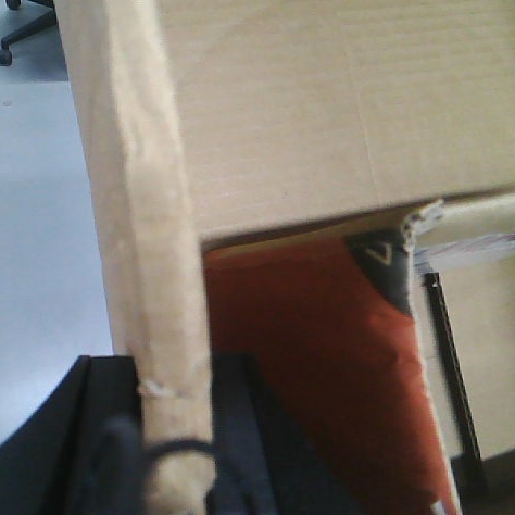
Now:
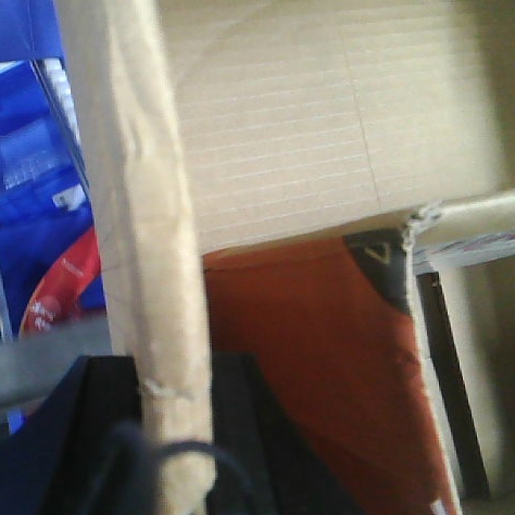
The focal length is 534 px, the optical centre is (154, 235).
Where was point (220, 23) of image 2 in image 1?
[218, 25]
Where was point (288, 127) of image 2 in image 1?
[285, 129]
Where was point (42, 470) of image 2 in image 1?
on the gripper
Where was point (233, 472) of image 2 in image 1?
on the gripper
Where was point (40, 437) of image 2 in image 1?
on the gripper
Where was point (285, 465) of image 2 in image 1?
on the gripper
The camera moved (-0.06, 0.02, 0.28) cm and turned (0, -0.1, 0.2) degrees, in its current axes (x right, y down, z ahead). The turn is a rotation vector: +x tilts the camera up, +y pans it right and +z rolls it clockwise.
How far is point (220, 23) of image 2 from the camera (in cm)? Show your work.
Same point in image 1: (218, 25)
Lens distortion: small
With the camera's turn undone = (218, 25) rotated by (0, 0.1, -0.2) degrees = (218, 25)
Shift in x = 218 − 220 = -2 px, too small to triangulate
Depth ≈ 27.4 cm
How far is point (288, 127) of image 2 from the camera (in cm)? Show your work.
Same point in image 1: (285, 129)
Lens distortion: small
With the camera's turn undone = (285, 129) rotated by (0, 0.1, -0.2) degrees = (286, 128)
Shift in x = 286 − 288 = -2 px, too small to triangulate
Depth ≈ 27.7 cm
